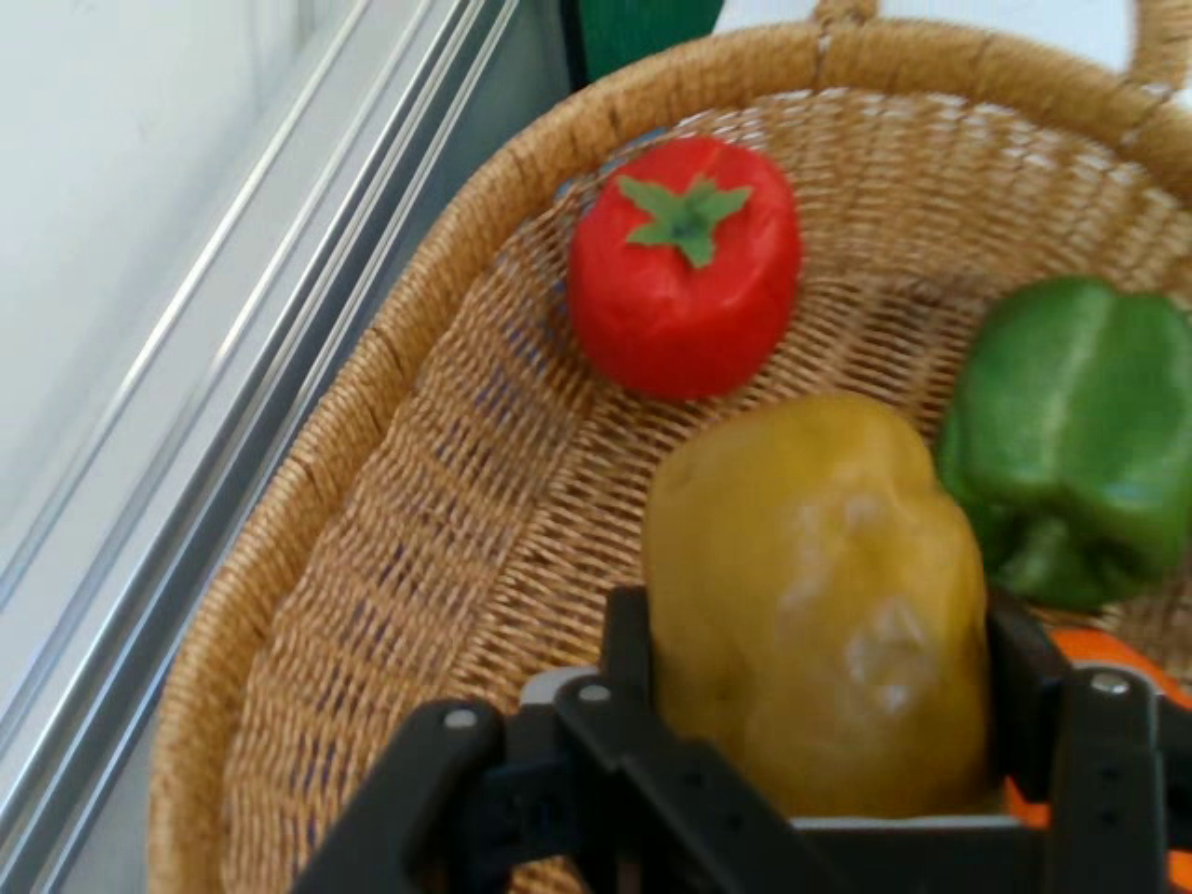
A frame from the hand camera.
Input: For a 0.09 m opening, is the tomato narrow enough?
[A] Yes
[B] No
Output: [A] Yes
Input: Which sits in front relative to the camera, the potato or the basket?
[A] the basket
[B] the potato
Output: [B] the potato
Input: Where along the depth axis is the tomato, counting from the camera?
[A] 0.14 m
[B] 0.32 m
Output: [B] 0.32 m
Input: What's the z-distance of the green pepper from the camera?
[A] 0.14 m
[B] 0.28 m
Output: [B] 0.28 m
